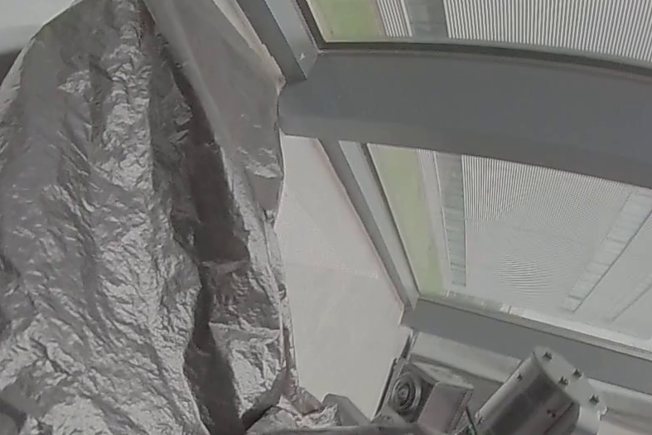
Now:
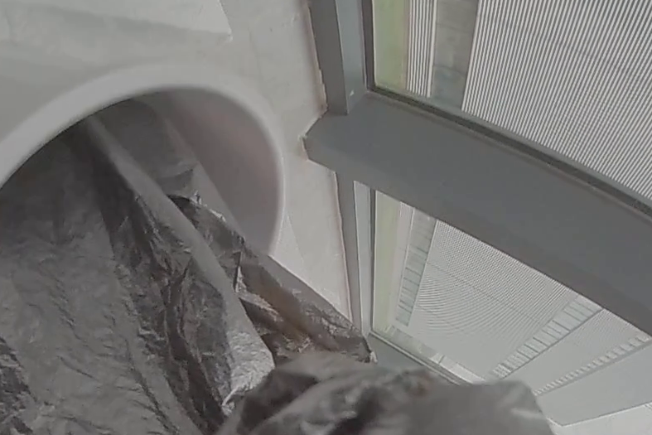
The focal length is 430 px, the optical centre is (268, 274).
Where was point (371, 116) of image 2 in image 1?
[333, 72]
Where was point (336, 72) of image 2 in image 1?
[279, 41]
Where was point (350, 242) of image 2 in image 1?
[365, 210]
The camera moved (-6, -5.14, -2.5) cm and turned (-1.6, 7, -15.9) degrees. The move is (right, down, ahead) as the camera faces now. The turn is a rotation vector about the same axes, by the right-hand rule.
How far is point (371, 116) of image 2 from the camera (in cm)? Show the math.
Same point in image 1: (333, 72)
Lens distortion: too large to triangulate
Estimated depth ≈ 67.0 cm
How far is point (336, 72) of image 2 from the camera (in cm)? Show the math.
Same point in image 1: (279, 41)
Lens distortion: too large to triangulate
Estimated depth ≈ 63.4 cm
